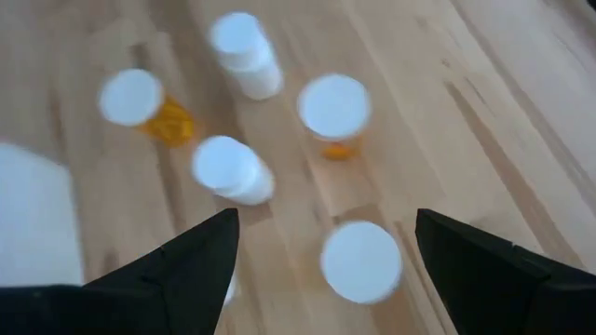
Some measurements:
How far away does point 475,269 sit from the point where this was shot? A rough figure will do. Write numbers in words.

Eight centimetres.

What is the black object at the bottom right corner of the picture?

a gripper finger

Please tell me the depth of point 248,38 as seen from the camera. A rough figure will do. Write numbers in words.

Twenty-two centimetres.

Compute the depth of the point at 362,261 in camera coordinates. A rough figure will do. Write numbers in words.

Seventeen centimetres.

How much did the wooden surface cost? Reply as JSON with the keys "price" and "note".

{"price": null, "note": "The price can't be told from the photo."}

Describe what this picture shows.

Several small bottles with white tops, some white and some orange, stand on a striped wooden surface in front of a black two-fingered gripper.

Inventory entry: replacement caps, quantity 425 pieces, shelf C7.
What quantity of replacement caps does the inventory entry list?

The entry lists 425 pieces.

